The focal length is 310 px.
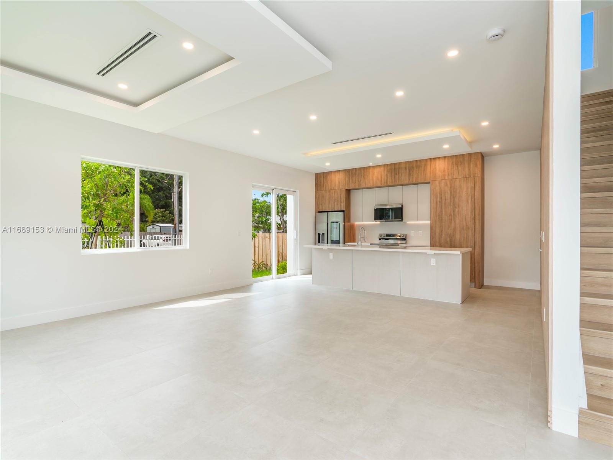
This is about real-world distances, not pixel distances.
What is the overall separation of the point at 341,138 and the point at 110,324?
4.92 metres

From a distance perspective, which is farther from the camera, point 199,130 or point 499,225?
point 499,225

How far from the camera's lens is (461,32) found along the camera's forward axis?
2697mm

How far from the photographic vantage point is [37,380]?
262 cm

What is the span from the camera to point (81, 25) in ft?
8.83

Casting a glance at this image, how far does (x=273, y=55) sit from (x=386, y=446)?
3.15m

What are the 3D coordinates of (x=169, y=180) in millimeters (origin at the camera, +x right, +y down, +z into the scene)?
(-2631, -946, 5898)

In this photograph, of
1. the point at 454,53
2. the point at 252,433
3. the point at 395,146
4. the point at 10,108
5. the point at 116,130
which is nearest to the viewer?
the point at 252,433

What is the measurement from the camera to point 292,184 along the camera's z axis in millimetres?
8531

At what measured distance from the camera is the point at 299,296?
232 inches

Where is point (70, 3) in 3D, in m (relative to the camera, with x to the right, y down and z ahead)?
(-1.87, -1.79, 2.43)

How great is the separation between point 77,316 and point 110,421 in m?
3.24

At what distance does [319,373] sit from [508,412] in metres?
1.41

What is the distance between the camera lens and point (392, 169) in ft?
25.3

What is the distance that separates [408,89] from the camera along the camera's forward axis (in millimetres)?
3867

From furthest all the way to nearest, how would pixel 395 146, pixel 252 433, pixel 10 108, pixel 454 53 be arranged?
pixel 395 146
pixel 10 108
pixel 454 53
pixel 252 433

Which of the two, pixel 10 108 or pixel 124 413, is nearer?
pixel 124 413

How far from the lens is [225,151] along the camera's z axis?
6789 millimetres

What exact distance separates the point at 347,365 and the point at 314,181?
23.1 feet

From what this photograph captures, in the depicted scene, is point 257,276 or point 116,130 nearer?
point 116,130

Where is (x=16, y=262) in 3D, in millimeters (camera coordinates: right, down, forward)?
(-3787, 418, 4012)

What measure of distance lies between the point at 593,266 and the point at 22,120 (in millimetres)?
6710

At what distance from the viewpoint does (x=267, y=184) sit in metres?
7.81
